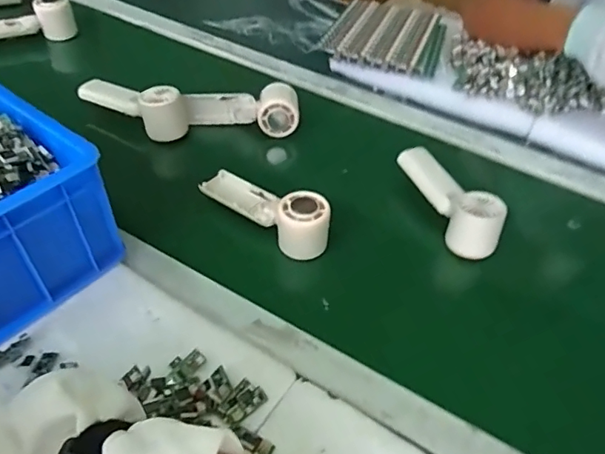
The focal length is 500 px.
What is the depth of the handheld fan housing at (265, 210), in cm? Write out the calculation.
Edge pixels: (218, 171), (325, 251)
Actual size ~ 15.4 cm
Apparent size = sqrt((325 - 218)**2 + (251 - 171)**2) = 134 px
Distance from the camera = focal length * actual size / apparent size = 500 * 15.4 / 134 = 57.5 cm
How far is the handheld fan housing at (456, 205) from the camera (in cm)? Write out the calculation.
Edge pixels: (396, 161), (502, 231)
Actual size ~ 15.3 cm
Apparent size = sqrt((502 - 396)**2 + (231 - 161)**2) = 127 px
Distance from the camera = focal length * actual size / apparent size = 500 * 15.3 / 127 = 60.2 cm
